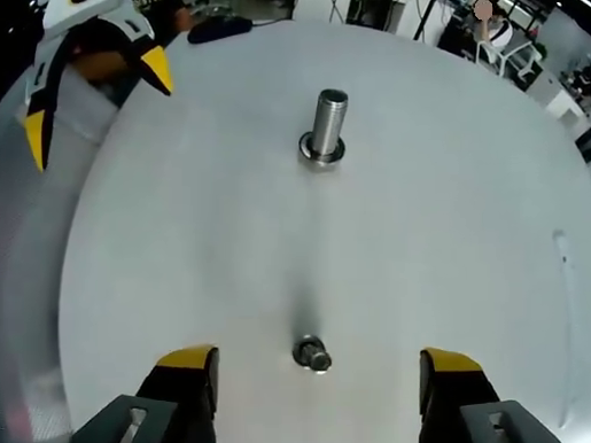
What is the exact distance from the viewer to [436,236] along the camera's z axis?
0.568ft

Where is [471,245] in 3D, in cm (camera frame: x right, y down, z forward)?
(15.3, 1.7, 17.2)

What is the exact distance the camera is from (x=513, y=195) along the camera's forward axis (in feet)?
0.671

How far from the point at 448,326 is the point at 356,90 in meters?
0.257

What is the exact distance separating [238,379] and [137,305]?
8.9 cm

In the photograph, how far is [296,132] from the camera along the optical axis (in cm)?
21.0

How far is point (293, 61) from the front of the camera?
27.0 cm

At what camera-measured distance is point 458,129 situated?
0.785 ft

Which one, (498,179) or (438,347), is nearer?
(438,347)

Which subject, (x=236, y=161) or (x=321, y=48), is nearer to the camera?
(x=236, y=161)

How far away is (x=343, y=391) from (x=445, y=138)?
268 millimetres

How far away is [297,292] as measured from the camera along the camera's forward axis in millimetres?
151

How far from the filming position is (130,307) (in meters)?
0.140

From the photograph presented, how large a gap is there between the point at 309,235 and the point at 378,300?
0.212 ft

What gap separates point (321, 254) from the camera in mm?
163

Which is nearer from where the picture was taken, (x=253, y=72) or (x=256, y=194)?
(x=256, y=194)

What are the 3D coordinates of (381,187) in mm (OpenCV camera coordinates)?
(70, -29, 189)
